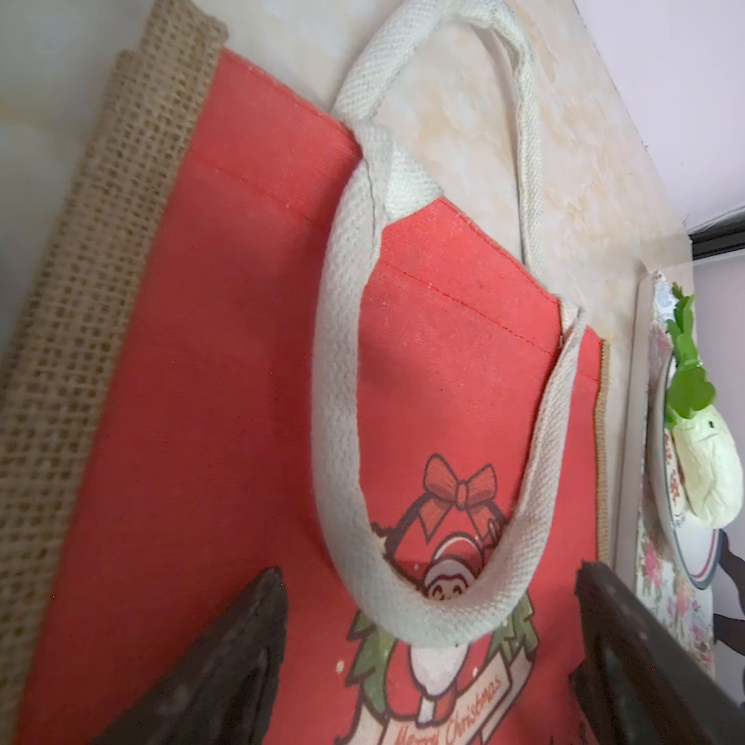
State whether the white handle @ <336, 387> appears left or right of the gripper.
left
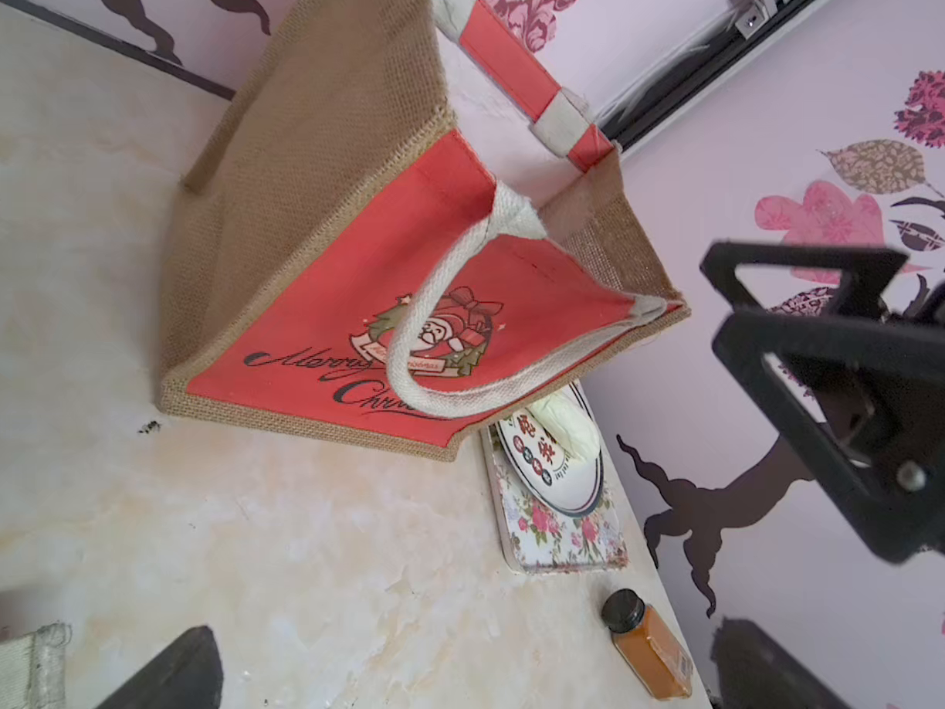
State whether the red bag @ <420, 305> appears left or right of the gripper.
left
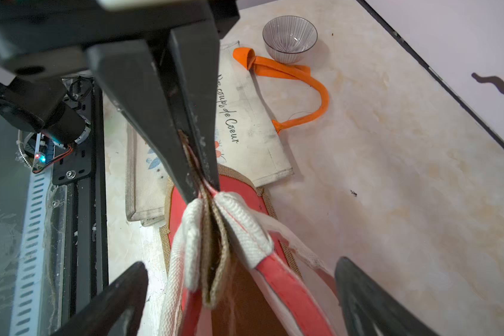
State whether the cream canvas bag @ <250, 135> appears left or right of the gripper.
right
